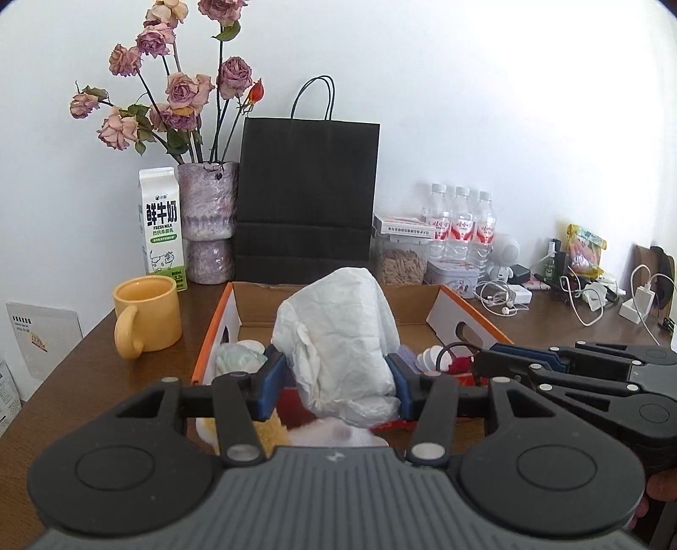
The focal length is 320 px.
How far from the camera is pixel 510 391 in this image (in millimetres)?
85

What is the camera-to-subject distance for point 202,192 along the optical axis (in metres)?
0.524

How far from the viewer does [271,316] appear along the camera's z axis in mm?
458

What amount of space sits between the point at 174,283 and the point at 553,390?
1.432ft

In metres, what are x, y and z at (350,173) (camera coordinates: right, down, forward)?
(0.025, -0.198, 0.550)

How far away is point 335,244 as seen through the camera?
23.36 inches

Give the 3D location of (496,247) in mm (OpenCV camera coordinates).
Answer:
(386, -85, 695)

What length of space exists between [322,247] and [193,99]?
356 millimetres

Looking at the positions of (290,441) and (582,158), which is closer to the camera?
(290,441)

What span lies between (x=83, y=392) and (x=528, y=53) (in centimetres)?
114.1

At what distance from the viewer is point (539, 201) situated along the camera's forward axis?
2.335 ft

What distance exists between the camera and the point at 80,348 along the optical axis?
0.337 m

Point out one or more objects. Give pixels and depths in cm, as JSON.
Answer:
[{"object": "crumpled white paper wad", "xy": [338, 334], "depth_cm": 12.9}, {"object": "yellow mug", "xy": [147, 317], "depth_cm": 34.8}, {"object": "red cardboard box", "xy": [460, 317], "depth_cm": 42.5}]

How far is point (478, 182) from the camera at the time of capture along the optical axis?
683mm

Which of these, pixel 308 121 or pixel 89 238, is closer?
pixel 308 121

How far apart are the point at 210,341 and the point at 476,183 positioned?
67.6 cm

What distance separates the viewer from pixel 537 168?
26.72 inches

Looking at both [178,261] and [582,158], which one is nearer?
[178,261]
